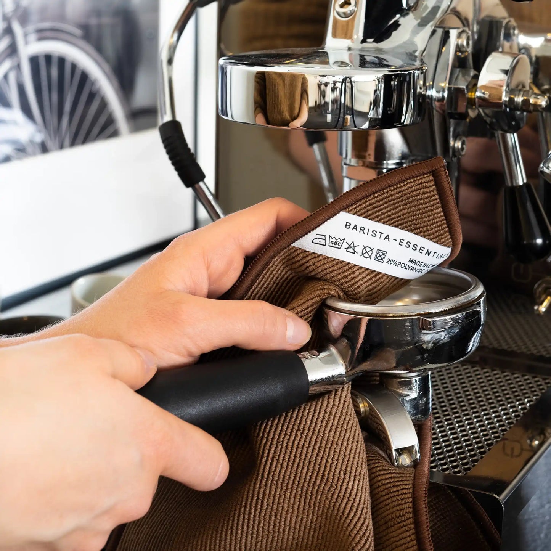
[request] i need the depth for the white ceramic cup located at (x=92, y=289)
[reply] 95.9 centimetres
